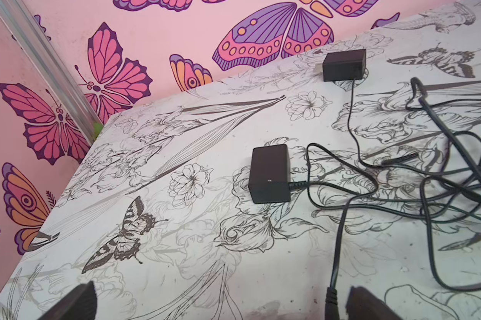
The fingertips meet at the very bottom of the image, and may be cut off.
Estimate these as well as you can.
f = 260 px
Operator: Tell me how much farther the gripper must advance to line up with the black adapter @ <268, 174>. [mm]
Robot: 136
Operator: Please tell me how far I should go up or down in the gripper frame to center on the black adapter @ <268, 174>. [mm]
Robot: down: 30
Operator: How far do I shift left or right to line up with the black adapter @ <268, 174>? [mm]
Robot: right: 46
